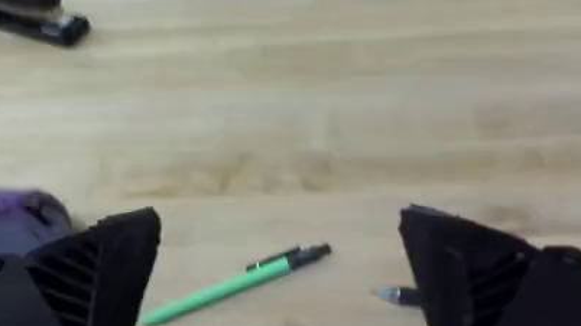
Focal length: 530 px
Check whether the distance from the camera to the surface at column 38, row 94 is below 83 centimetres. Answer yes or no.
Yes

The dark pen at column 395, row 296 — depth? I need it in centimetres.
36.6

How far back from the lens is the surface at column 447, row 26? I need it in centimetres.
53.5

